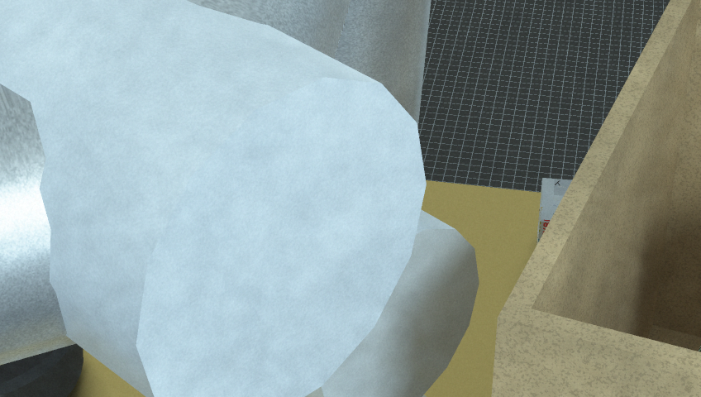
Note to self: check how much farther the surface at 571,154 is from the camera than the surface at 355,344. Use inches. Tell me briefly. Close to 82.3 inches.
How far does the surface at 612,349 sit from the surface at 375,361 in inches? Tell me briefly. Around 6.3 inches.
If I'm looking through this camera, how far away is the surface at 612,349 in inches? Answer in a sentence. The surface at 612,349 sits about 21.7 inches away.
